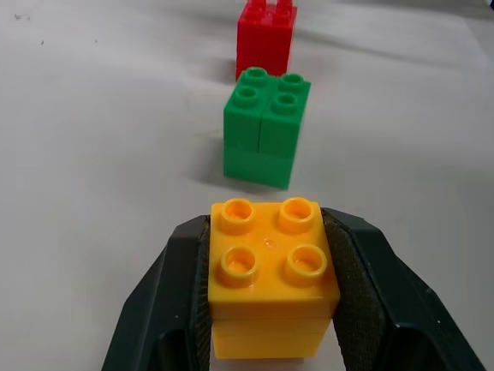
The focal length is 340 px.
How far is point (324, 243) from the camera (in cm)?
8.9
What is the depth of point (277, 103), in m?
0.13
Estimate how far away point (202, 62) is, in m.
0.23
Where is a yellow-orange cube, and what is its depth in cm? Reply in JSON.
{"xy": [271, 273], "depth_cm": 8.2}
